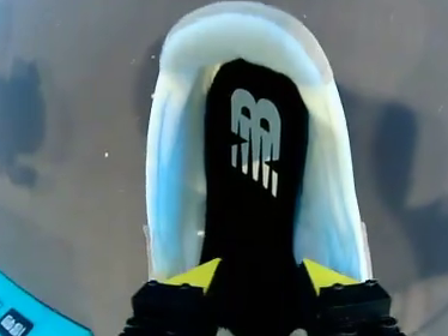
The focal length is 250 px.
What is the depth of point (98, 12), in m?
0.16
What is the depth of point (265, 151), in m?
0.14
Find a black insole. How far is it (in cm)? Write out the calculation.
Location: (255, 125)
Endpoints: (206, 205), (296, 208)
Size in the image = √((296 - 206)² + (208 - 205)²) = 90 px
True size ≈ 5.3 cm
Distance = focal length · true size / size in the image = 250 · 5.3 / 90 = 14.7 cm
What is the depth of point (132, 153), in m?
0.18
